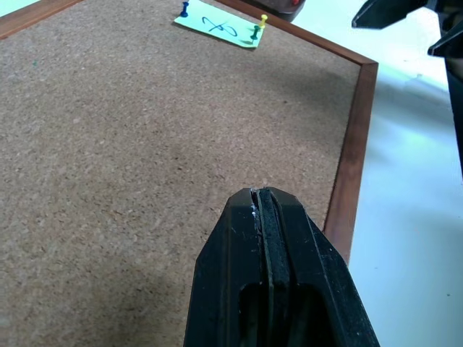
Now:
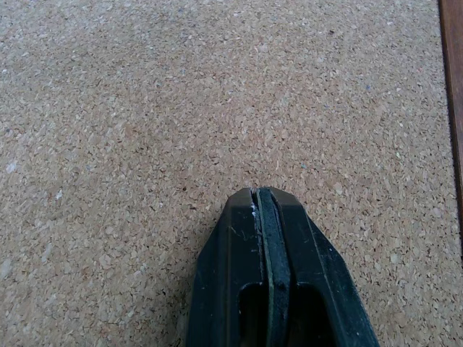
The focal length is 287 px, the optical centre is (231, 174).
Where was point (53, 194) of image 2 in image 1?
[97, 141]
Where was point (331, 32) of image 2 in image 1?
[284, 102]
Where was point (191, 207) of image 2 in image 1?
[178, 168]
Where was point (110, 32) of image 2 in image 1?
[152, 66]
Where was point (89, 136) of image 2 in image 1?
[126, 117]
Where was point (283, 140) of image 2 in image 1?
[241, 150]
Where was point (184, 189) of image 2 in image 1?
[177, 159]
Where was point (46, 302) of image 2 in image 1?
[81, 194]
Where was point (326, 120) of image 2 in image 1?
[269, 146]
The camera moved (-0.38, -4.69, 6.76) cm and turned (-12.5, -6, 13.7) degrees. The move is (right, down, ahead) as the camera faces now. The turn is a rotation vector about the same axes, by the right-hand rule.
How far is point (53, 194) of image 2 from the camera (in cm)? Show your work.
Same point in image 1: (97, 141)
Lens distortion: small
With the camera's turn undone = (97, 141) rotated by (12.5, 6, -13.7) degrees = (116, 108)
Shift in y = 108 − 194 = -86 px
Pixels from centre = 108 − 174 = -66 px
Depth = (focal length × move down − pixels from centre × move ahead) / shift = (287 × (-4.69) − (-66) × 6.76) / (-86) = (-1346.03 − (-446.16)) / (-86) = -899.87 / (-86) = 10.5 cm
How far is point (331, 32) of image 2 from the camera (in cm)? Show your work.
Same point in image 1: (284, 102)
Lens distortion: small
With the camera's turn undone = (284, 102) rotated by (12.5, 6, -13.7) degrees = (293, 12)
Shift in x = 293 − 331 = -38 px
Pixels from centre = 293 − 231 = 62 px
Depth = (focal length × move right − pixels from centre × move ahead) / shift = (287 × (-0.38) − 62 × 6.76) / (-38) = (-109.06 − 419.12) / (-38) = -528.18 / (-38) = 13.9 cm
